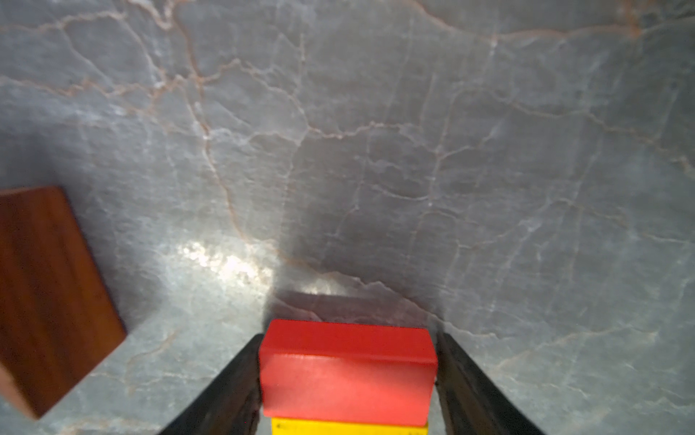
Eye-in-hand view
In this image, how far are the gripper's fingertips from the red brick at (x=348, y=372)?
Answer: 0.6 inches
